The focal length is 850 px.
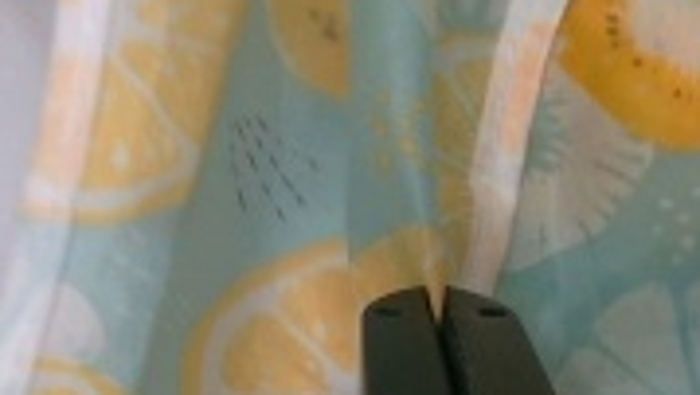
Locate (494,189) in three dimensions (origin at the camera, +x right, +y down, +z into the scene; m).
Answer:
(0.023, -0.001, 0.134)

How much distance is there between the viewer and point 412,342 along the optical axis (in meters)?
0.092

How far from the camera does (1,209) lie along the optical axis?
0.139m

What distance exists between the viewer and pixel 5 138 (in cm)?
14.6

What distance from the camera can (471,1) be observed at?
0.502 feet

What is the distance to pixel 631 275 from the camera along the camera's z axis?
0.129 meters

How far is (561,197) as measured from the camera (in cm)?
13.8

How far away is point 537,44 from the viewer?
0.495 ft

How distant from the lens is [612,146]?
14.3 centimetres

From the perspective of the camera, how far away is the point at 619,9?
0.515 ft

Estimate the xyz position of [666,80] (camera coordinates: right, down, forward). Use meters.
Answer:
(0.055, -0.020, 0.150)

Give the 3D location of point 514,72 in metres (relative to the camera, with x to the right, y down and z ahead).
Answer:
(0.028, -0.021, 0.148)
